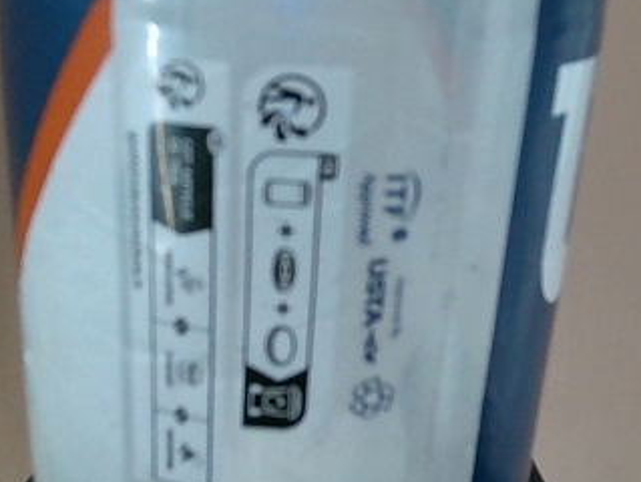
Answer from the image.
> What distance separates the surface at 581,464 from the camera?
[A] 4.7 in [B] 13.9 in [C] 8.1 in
B
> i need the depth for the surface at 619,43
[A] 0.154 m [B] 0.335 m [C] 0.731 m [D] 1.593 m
B
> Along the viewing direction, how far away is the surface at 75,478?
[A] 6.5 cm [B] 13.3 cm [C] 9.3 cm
C
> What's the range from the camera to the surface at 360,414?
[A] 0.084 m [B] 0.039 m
A
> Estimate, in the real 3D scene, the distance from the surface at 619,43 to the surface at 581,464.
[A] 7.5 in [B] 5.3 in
A
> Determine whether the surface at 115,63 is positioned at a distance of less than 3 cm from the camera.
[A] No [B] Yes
A
